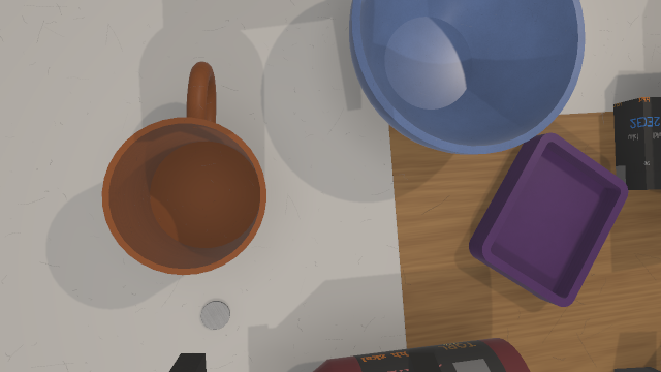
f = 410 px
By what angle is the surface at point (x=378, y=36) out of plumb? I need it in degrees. 43 deg
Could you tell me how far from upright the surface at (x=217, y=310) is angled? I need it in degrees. 90 deg
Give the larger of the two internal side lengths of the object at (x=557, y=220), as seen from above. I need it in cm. 9.3 centimeters
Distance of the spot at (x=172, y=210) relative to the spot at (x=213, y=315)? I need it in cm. 7.4 centimeters
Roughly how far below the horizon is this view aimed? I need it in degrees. 80 deg
